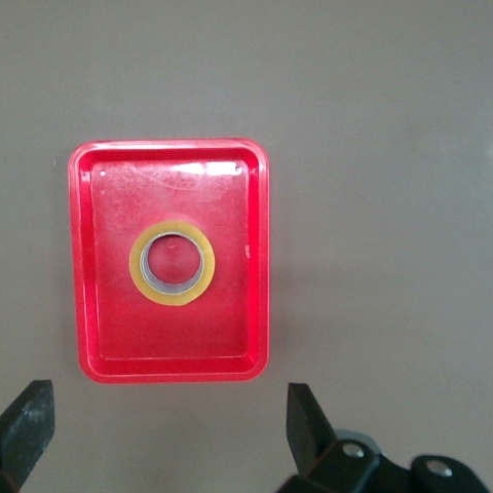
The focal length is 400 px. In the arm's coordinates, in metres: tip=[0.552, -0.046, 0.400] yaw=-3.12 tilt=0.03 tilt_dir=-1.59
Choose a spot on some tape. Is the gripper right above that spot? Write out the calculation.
Tape: pixel (173, 298)
Going straight down, the gripper lands at: (190, 265)
Gap right in the image ≈ -0.023 m
Gap up in the image ≈ -0.038 m
Image right, in the arm's axes = (cos(yaw), sin(yaw)) = (cos(-3.12), sin(-3.12)) = (-1.000, -0.022)
Image up, in the arm's axes = (-sin(yaw), cos(yaw)) = (0.022, -1.000)
Move = gap right × image right + gap up × image up = -0.023 × (-1.000, -0.022) + (-0.038) × (0.022, -1.000) = (0.022, 0.039) m
Goal = tip + move = (0.552, -0.046) + (0.022, 0.039) = (0.574, -0.007) m
Length of the move = √(0.022² + 0.039²) = 0.045 m
Lined up (within 0.02 m)? 0.045 ≥ 0.02, so no
